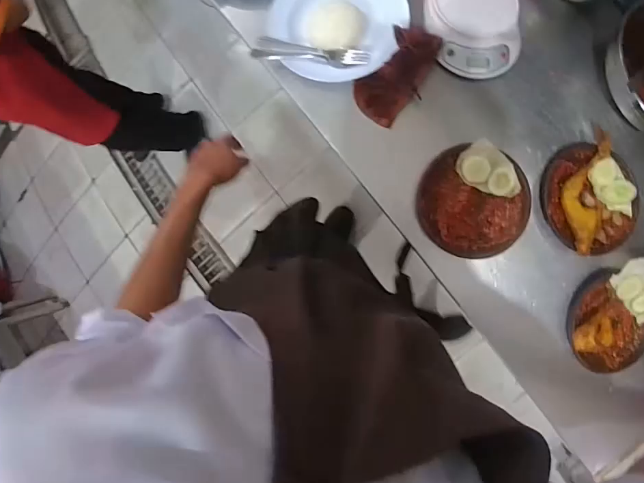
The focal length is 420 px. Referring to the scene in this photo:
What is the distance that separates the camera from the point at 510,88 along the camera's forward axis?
61.1 centimetres

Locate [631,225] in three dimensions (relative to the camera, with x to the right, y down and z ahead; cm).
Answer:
(51.3, -3.4, 56.5)

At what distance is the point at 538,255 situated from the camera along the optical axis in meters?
0.618

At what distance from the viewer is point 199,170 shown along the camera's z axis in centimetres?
52.2

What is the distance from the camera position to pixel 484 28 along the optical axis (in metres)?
0.567

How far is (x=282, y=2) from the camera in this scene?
2.114ft

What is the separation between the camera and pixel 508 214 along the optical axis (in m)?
0.601

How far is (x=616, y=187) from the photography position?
0.558 meters

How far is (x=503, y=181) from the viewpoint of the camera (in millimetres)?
587

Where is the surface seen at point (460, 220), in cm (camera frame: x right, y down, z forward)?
(21.2, -3.4, 62.5)

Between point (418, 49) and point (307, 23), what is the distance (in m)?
0.192

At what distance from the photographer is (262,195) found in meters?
1.591

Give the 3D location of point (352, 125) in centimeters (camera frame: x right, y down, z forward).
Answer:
(4.5, -18.8, 66.5)
